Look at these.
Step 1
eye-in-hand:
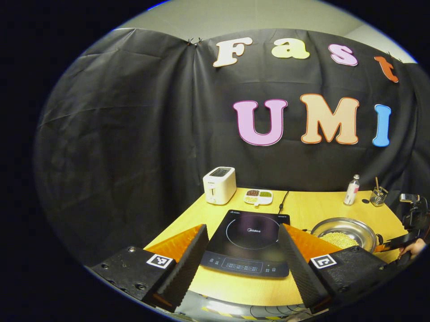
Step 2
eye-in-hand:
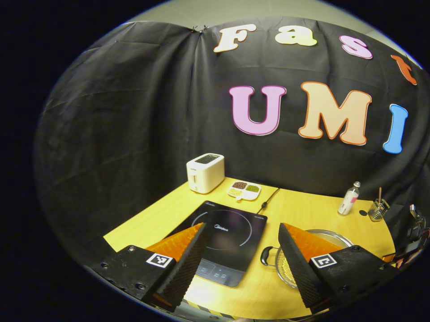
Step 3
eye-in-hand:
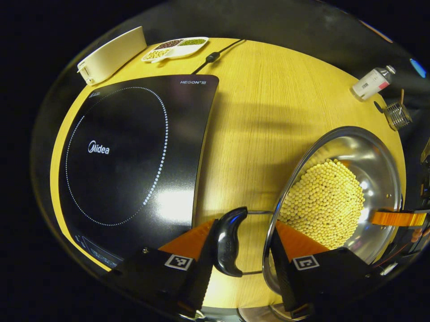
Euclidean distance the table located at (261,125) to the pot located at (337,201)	17 cm
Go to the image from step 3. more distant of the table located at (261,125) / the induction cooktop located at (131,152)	the table
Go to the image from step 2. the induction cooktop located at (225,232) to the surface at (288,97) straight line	66 cm
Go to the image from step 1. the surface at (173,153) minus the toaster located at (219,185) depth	21 cm
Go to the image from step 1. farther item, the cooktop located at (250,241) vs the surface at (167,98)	the surface at (167,98)
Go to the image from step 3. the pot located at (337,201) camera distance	14 cm
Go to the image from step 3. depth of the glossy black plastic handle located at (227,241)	11 cm
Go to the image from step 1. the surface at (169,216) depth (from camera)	83 cm
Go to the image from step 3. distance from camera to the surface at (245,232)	16 cm
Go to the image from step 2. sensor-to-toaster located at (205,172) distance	65 cm
